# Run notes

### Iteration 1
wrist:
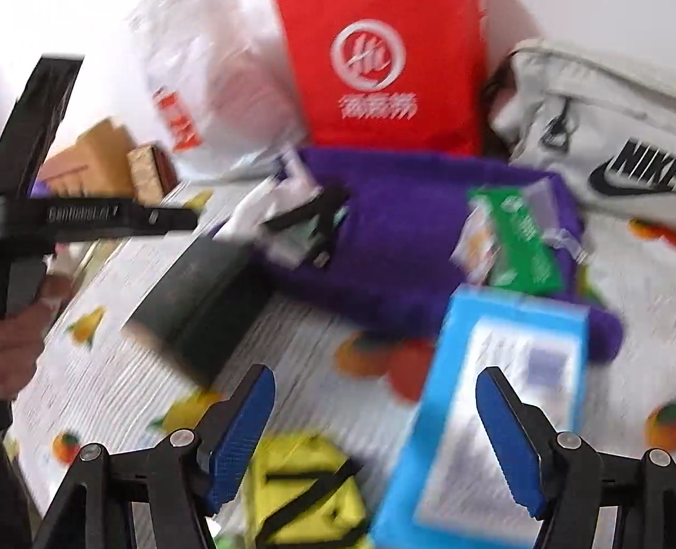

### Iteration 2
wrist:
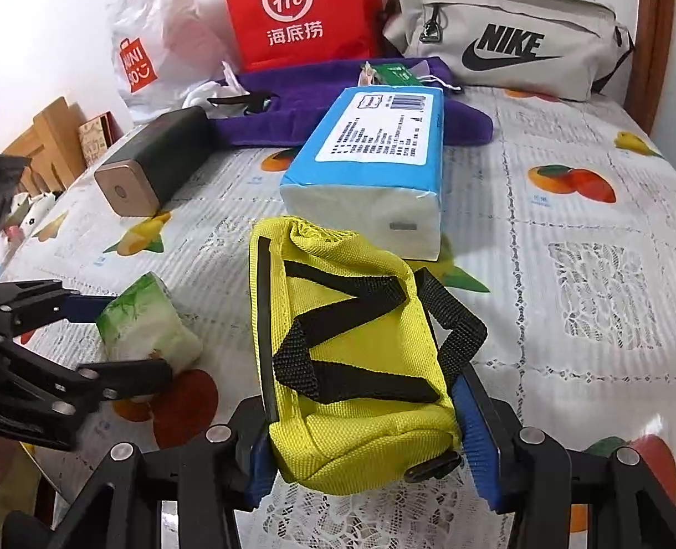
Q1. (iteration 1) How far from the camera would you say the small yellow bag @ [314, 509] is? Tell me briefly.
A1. That's 168 mm.

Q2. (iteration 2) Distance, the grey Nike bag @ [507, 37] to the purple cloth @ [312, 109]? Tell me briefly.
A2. About 295 mm, straight-line.

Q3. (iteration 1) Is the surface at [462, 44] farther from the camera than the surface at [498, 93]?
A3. no

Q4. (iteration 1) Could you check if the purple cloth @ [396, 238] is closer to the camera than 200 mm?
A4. no

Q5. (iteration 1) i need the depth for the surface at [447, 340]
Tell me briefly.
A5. Around 182 mm.

